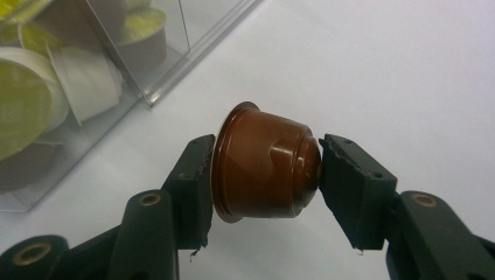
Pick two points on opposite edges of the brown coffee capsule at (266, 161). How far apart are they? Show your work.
Real size ≈ 3.9 cm
Edges: (266, 113), (266, 217)
Size in the image = 217 - 113 = 104 px
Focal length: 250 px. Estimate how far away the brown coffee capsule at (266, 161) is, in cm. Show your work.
Depth = focal length × real size / size in the image = 250 × 3.9 / 104 = 9.4 cm
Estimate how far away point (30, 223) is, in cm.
16.0
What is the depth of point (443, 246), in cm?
5.1
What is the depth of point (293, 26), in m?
0.237
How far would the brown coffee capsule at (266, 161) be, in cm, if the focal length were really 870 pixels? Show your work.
Depth = focal length × real size / size in the image = 870 × 3.9 / 104 = 32.6 cm
